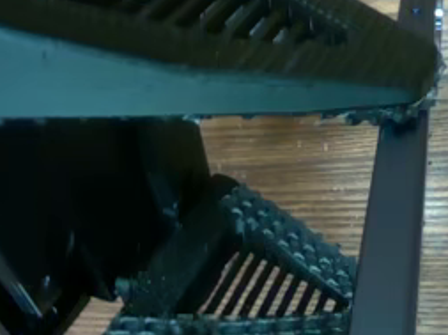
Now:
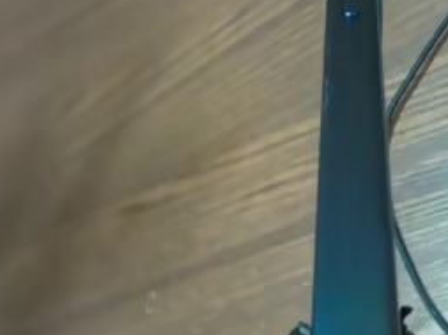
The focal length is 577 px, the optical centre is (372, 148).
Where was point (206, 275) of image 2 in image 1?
[296, 187]
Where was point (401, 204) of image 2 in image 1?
out of view
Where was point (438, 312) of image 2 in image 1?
out of view
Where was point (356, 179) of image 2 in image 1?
moved
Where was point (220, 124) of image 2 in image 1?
out of view
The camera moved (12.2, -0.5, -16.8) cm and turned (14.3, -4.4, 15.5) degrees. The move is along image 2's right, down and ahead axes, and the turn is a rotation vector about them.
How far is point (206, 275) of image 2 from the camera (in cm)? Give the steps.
In image 1: (296, 187)
Lens distortion: small
Corrected for the turn = (296, 187) rotated by (-14.3, 4.4, -15.5) degrees = (371, 349)
Shift in x = 371 - 206 = 165 px
Pixels from centre = 371 - 372 = -1 px
Depth = (focal length · move right - pixels from centre · move ahead) / shift = (577 · 12.2 - (-1) · (-16.8)) / 165 = (7039.4 - 16.8) / 165 = 7022.6 / 165 = 42.6 cm
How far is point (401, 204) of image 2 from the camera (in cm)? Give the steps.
In image 1: out of view, so can't triangulate
Depth by eye ≈ 38.6 cm
